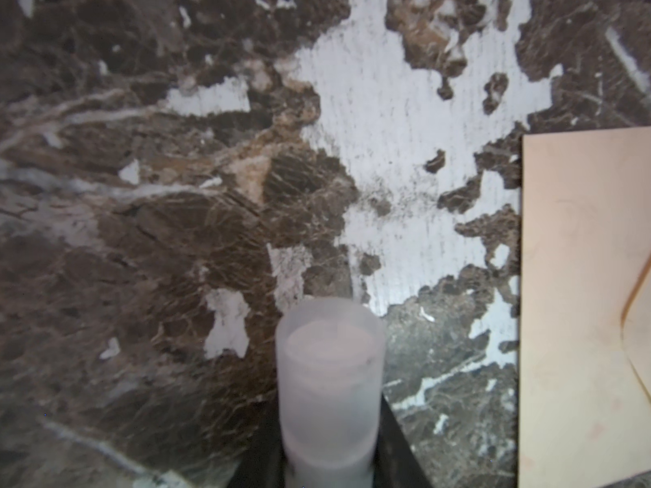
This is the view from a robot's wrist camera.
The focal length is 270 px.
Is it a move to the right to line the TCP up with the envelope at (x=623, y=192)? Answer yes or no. yes
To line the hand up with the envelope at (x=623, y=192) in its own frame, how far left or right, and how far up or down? right 5.0 inches; up 2.1 inches
